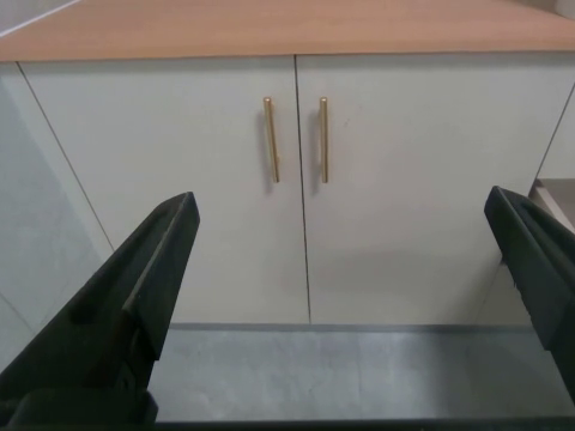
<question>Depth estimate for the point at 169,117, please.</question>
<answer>61.0 cm</answer>
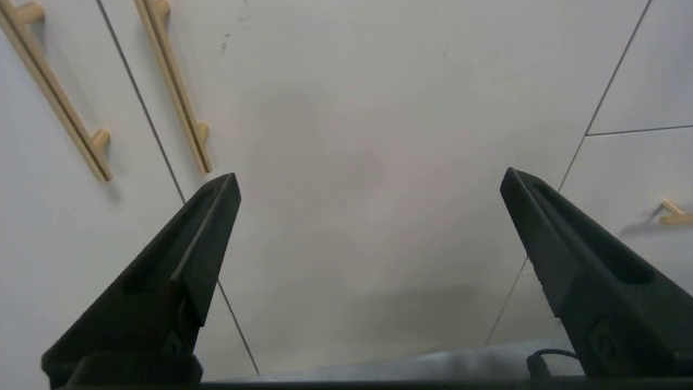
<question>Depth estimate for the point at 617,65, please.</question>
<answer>29.2 cm</answer>
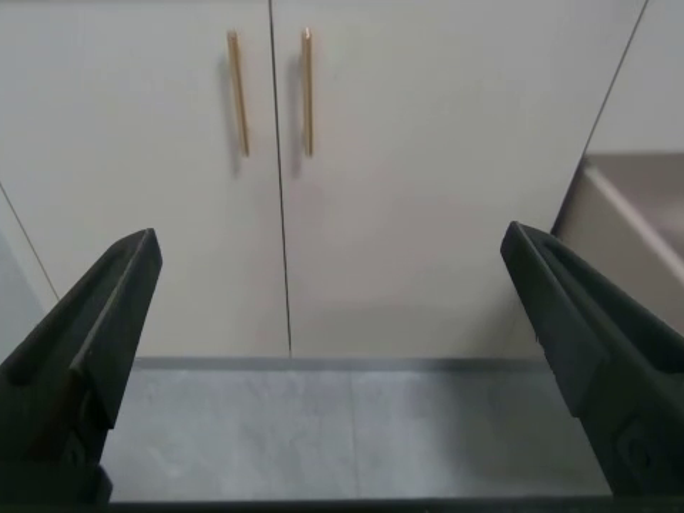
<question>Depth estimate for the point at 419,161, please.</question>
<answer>63.9 cm</answer>
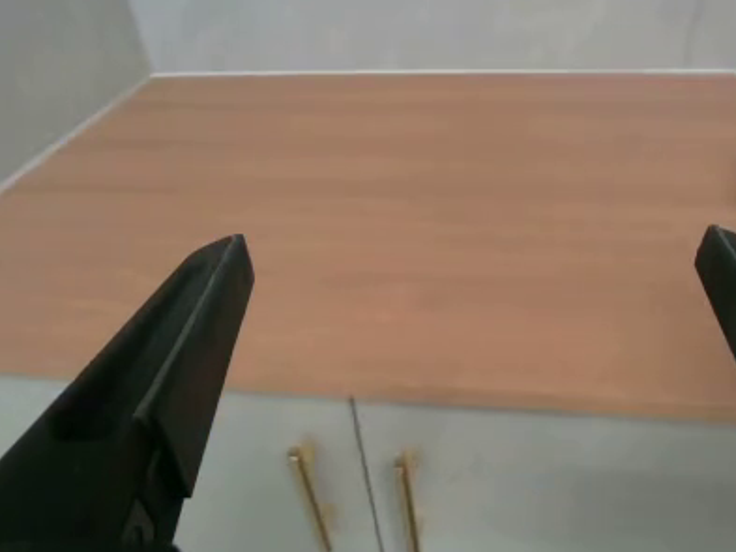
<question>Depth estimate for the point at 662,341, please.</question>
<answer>39.4 cm</answer>
